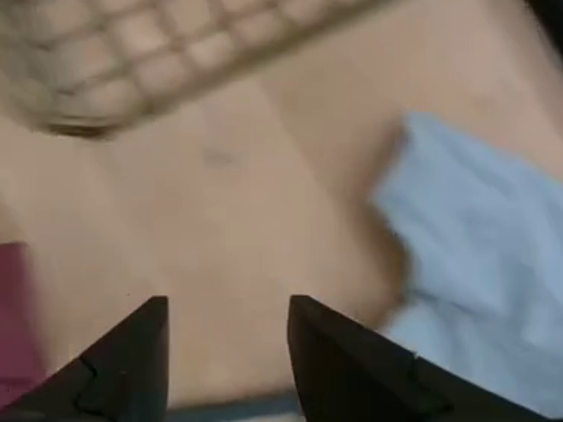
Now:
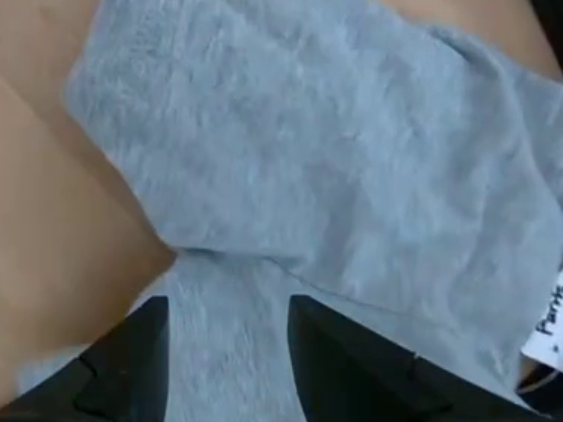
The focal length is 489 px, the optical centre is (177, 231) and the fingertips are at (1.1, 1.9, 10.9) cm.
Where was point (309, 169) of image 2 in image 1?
[503, 256]
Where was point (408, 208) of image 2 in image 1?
out of view
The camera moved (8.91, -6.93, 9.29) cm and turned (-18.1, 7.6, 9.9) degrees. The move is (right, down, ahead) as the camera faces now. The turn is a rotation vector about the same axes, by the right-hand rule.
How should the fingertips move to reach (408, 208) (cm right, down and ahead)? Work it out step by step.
In image 1: out of view, so can't triangulate
Estimated depth ≈ 17.0 cm
Right of the camera = (x - centre x) · depth / focal length = (408 - 177) · 17.0 / 489 = 8.0 cm
Down from the camera = (y - centre y) · depth / focal length = (208 - 231) · 17.0 / 489 = -0.8 cm
Offset = (right, down, depth) - fingertips = (8.0, -0.8, 17.0) - (1.1, 1.9, 10.9) = (6.9, -2.7, 6.1) cm
Between the fingers? no
